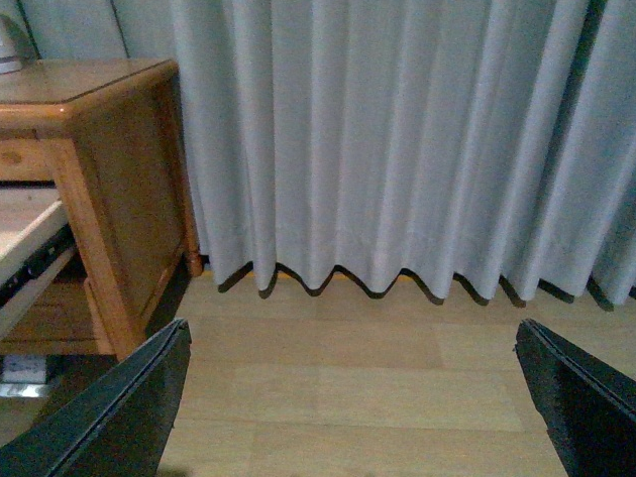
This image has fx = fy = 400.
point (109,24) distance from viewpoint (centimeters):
75.3
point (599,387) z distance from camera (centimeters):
7.4
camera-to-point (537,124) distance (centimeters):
70.7
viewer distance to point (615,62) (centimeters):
69.0
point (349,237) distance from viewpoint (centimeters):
91.1
